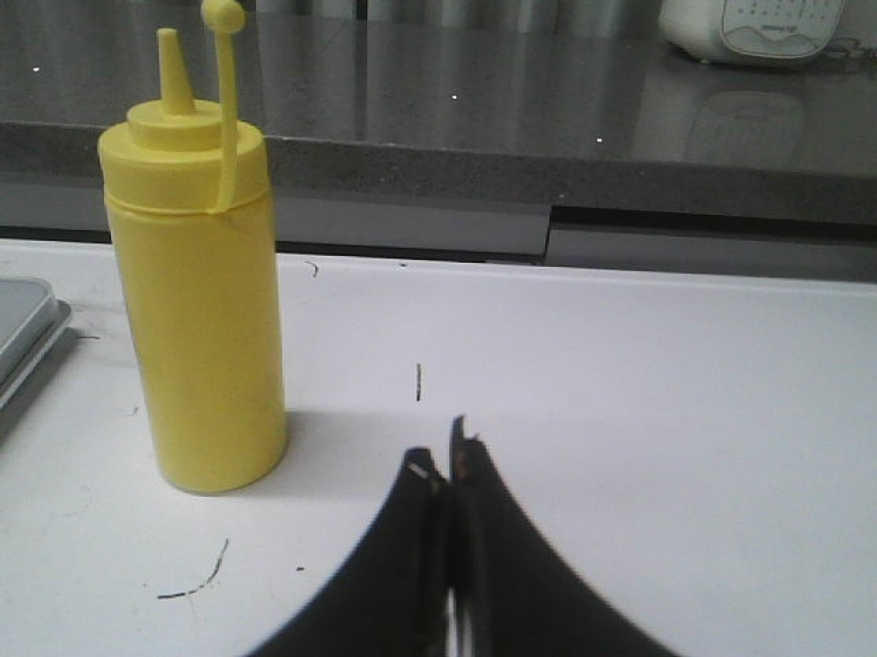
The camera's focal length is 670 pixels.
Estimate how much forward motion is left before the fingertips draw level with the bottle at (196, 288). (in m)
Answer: It's 0.148 m.
